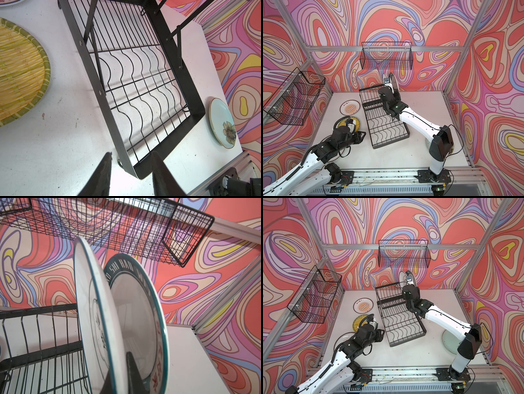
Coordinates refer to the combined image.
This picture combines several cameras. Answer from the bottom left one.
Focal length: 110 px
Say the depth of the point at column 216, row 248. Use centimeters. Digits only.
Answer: 43.3
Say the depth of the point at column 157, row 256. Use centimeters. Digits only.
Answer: 41.6
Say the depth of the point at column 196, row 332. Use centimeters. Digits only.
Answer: 69.7
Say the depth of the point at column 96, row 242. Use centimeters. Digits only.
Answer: 36.4
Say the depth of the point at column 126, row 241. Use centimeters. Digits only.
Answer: 37.7
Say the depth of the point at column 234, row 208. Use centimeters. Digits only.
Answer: 36.3
